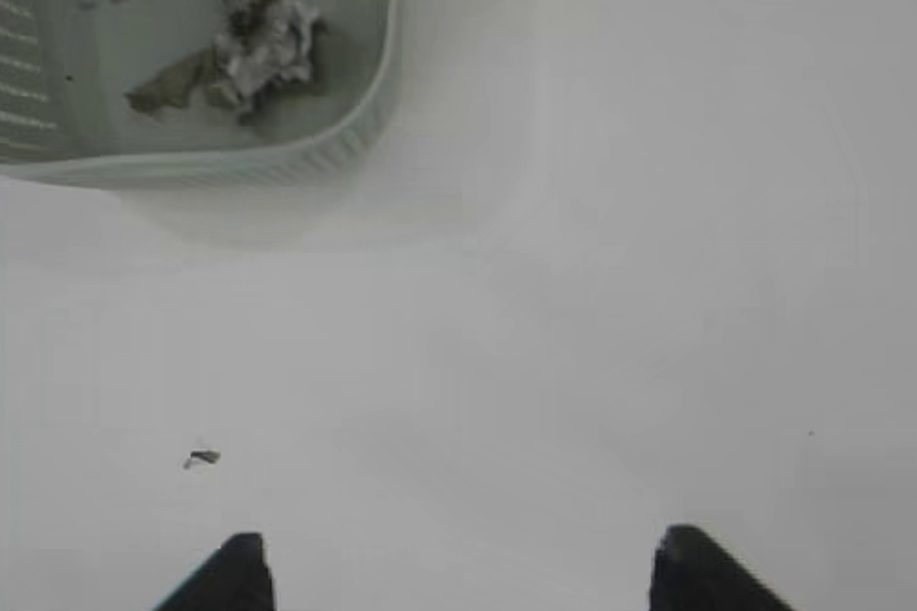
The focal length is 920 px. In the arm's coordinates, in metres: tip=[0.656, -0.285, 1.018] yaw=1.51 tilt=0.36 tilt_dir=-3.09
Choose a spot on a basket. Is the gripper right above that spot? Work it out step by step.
Basket: at (12, 49)
Going straight down, the gripper lands at: (469, 384)
Error right in the image ~ -0.162 m
Error up in the image ~ 0.120 m
Image right, in the arm's axes = (cos(yaw), sin(yaw)) = (cos(1.51), sin(1.51)) = (0.061, 0.998)
Image up, in the arm's axes = (-sin(yaw), cos(yaw)) = (-0.998, 0.061)
Move = error right * image right + error up * image up = -0.162 * (0.061, 0.998) + 0.120 * (-0.998, 0.061) = (-0.130, -0.154) m
Target = tip + move = (0.656, -0.285) + (-0.130, -0.154) = (0.526, -0.439) m
Distance to move = sqrt((-0.130)**2 + (-0.154)**2) = 0.202 m
Lined up (within 0.02 m)? 0.202 >= 0.02, so no
